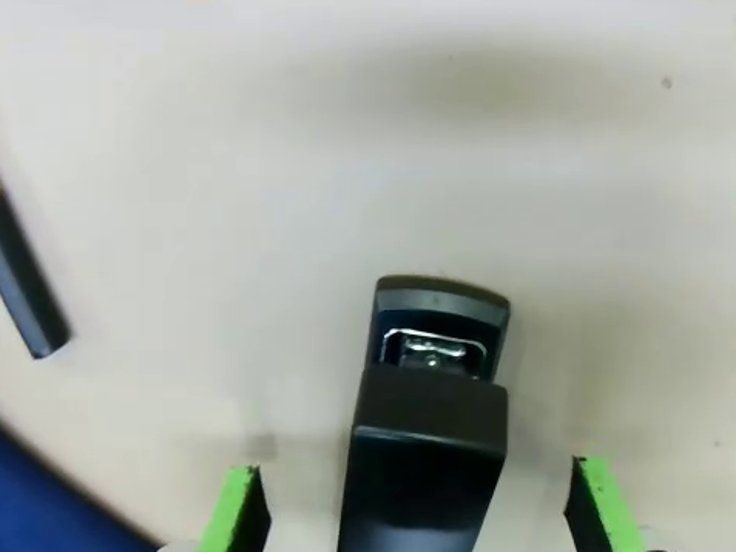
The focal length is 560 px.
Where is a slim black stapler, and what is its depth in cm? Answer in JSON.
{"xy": [420, 449], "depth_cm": 10.9}
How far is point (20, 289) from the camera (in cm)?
13.8
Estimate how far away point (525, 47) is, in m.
0.11
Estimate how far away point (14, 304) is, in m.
0.14
